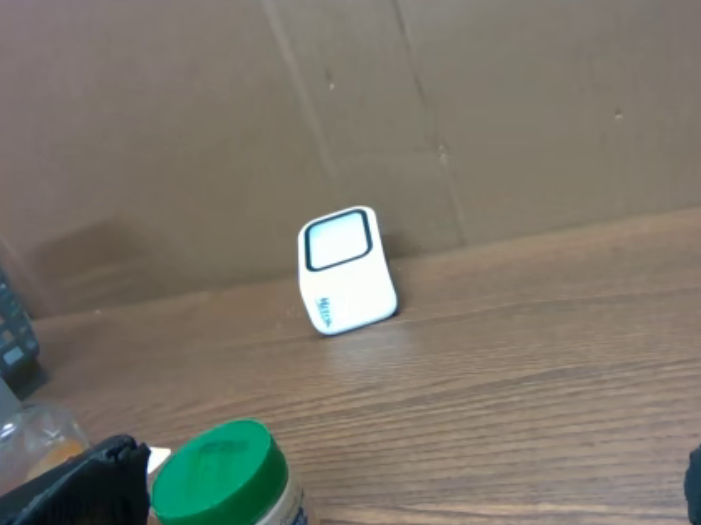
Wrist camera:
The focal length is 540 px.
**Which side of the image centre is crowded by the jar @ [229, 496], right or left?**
Left.

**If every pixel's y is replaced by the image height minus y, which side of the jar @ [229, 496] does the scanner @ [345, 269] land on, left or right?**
Right.

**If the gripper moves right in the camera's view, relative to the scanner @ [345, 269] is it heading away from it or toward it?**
Away from it.

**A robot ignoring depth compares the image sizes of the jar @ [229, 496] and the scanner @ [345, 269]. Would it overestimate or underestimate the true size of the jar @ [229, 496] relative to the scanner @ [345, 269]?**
Overestimate.

